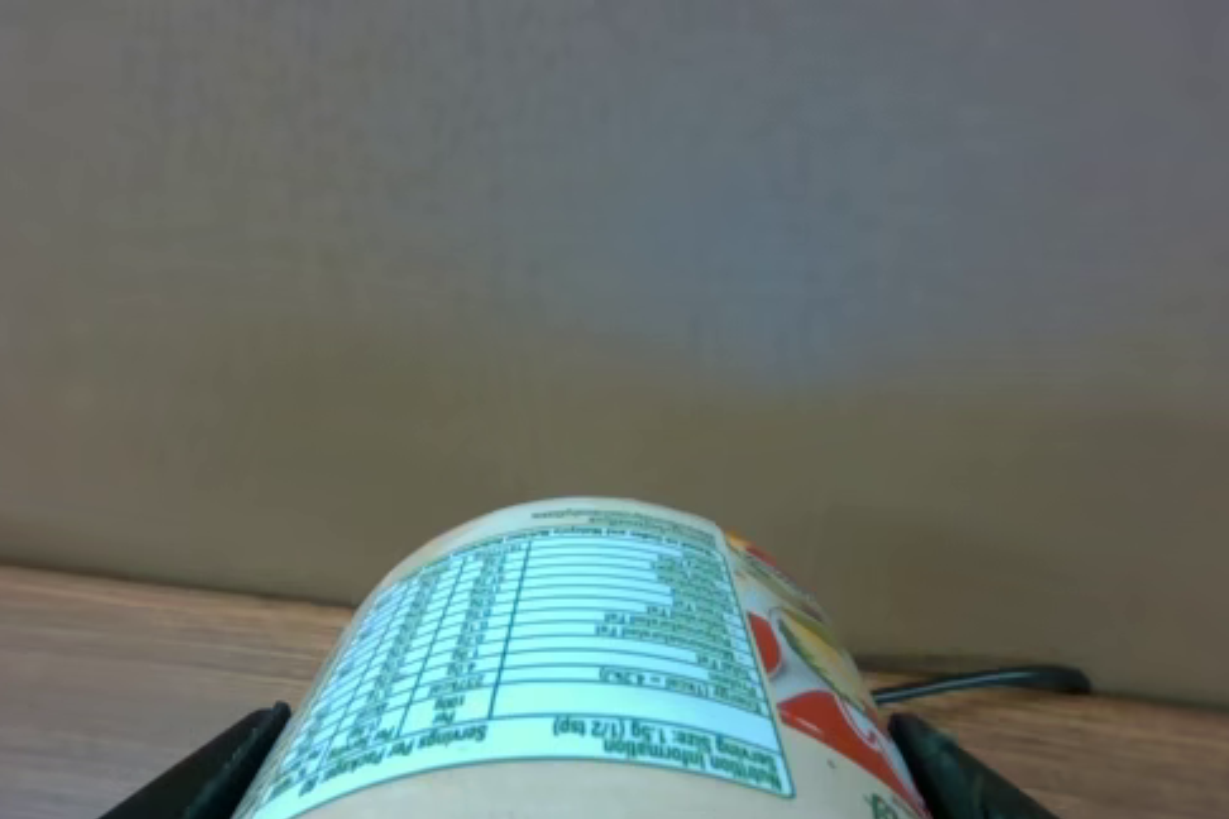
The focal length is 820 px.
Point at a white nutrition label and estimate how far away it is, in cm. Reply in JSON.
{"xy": [552, 645], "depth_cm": 7.1}
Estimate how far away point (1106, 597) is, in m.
0.239
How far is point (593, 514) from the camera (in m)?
0.092
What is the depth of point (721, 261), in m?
0.185
